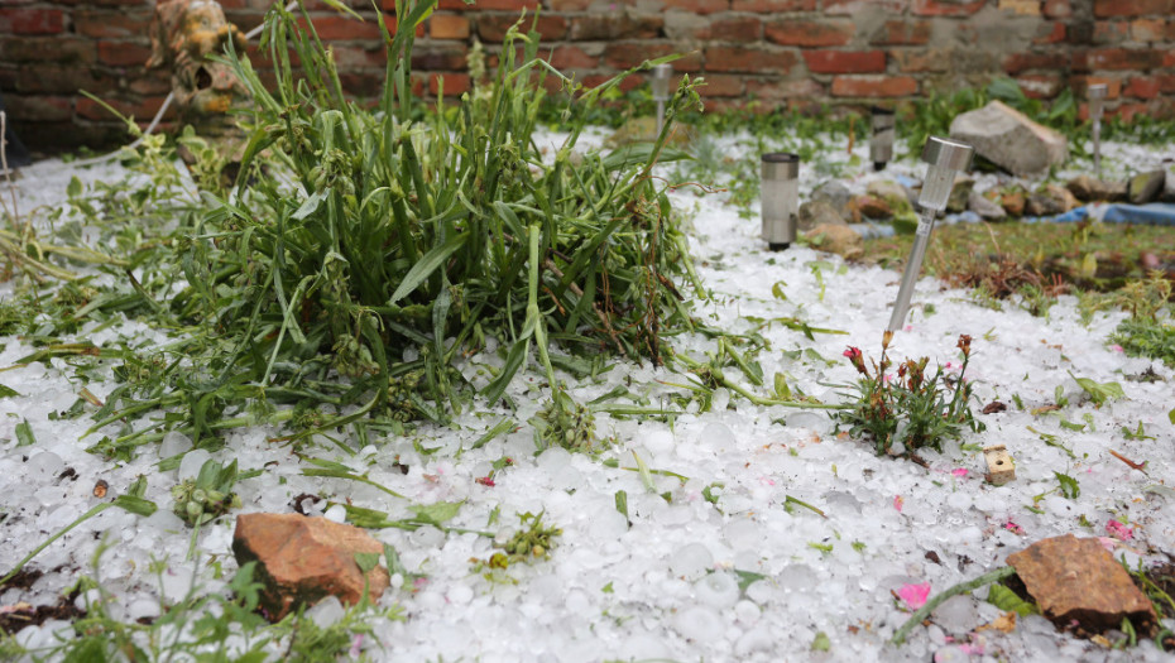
Query: When you look at this picture and think about how far things are from the camera, which would you say is nearer, the broken plant stem at x=948, y=595 or the spot at pixel x=289, y=371?
(A) the spot at pixel x=289, y=371 (B) the broken plant stem at x=948, y=595
Result: (B)
Query: Check whether the distance from the camera to the gray metal cylinder at x=780, y=198 exceeds 300 centimeters.
(A) Yes (B) No
Result: (B)
Query: Estimate the distance from the camera to the stone at x=306, y=560.
(A) 78.9 centimeters (B) 36.0 centimeters
Result: (A)
Query: What is the distance between the camera and the plant clump at x=909, y=402?
(A) 174.5 centimeters (B) 97.9 centimeters
Result: (B)
Query: Find the real distance, not the image one, between the broken plant stem at x=948, y=595 and the plant clump at x=909, y=402.
(A) 22.7 centimeters (B) 14.2 centimeters
Result: (A)
